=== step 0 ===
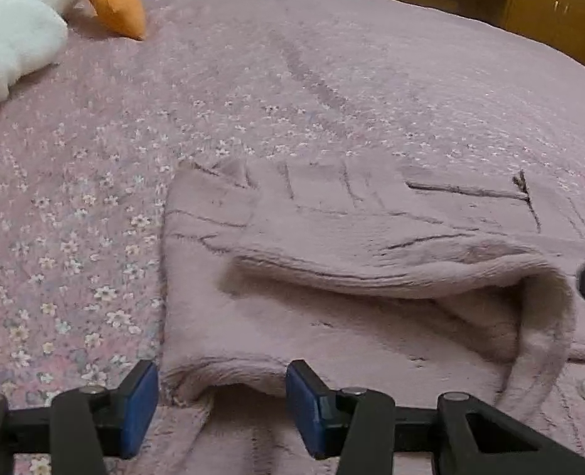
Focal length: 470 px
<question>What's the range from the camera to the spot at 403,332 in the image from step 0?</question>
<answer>225 mm</answer>
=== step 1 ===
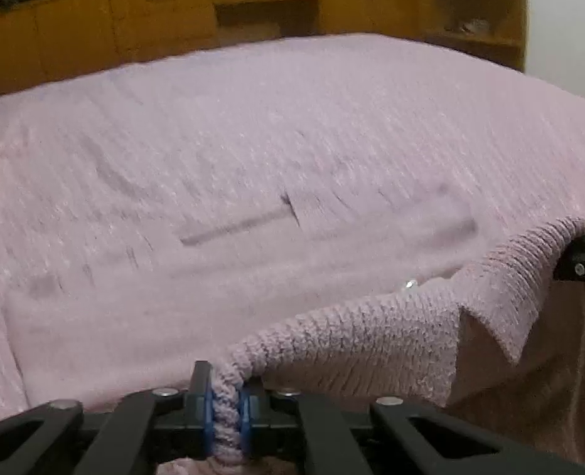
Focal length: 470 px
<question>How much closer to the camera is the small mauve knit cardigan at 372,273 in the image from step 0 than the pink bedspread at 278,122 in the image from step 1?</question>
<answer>569 mm</answer>
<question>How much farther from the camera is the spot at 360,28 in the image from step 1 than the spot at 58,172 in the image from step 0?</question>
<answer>2195 mm</answer>
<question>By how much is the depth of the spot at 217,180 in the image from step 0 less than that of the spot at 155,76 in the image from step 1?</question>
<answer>955 mm</answer>
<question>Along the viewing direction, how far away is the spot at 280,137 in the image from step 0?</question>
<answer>402 mm</answer>
